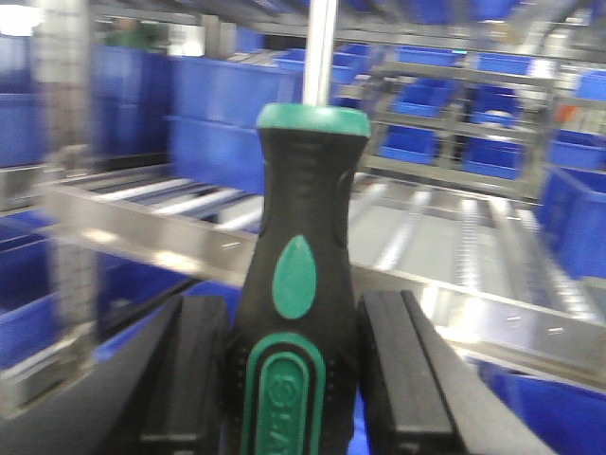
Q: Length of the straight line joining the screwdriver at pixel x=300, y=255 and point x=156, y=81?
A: 55 in.
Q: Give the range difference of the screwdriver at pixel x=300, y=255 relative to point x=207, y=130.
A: -44 in.
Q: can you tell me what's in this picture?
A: a black gripper is holding a green and black screwdriver upright, with blurry metal racks and blue bins in the background.
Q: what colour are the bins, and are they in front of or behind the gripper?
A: blue, behind the gripper
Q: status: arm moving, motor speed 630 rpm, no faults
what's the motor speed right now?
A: 630 rpm
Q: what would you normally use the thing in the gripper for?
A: it's normally used for tightening or loosening screws.
